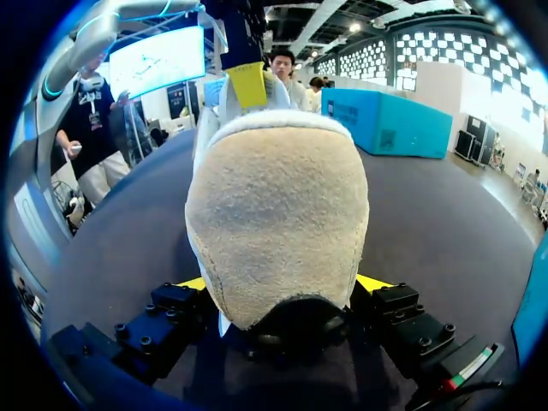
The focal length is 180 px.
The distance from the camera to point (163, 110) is 351.6 centimeters.
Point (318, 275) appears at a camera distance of 6.1 centimeters.
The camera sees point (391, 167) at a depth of 30.0 centimeters.
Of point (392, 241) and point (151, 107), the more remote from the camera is point (151, 107).
